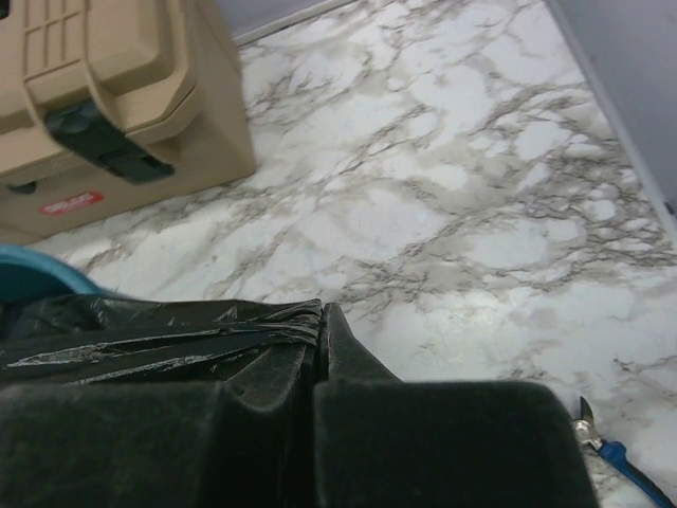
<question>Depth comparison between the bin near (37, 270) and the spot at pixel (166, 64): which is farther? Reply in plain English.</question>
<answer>When the bin near (37, 270) and the spot at pixel (166, 64) are compared by camera distance, the farther is the spot at pixel (166, 64).</answer>
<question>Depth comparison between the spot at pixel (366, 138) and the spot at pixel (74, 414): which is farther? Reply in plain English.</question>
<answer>When the spot at pixel (366, 138) and the spot at pixel (74, 414) are compared by camera distance, the farther is the spot at pixel (366, 138).</answer>
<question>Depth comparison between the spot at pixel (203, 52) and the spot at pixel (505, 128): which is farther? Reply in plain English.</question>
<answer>When the spot at pixel (203, 52) and the spot at pixel (505, 128) are compared by camera distance, the farther is the spot at pixel (505, 128).</answer>
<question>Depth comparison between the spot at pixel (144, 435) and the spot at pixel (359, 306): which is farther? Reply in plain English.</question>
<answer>When the spot at pixel (144, 435) and the spot at pixel (359, 306) are compared by camera distance, the farther is the spot at pixel (359, 306).</answer>
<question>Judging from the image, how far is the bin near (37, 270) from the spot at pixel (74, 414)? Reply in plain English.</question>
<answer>The spot at pixel (74, 414) lies at a distance from the bin near (37, 270) of about 8.5 inches.</answer>
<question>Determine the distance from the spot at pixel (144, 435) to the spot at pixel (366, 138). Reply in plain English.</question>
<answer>The distance from the spot at pixel (144, 435) to the spot at pixel (366, 138) is 19.0 inches.</answer>
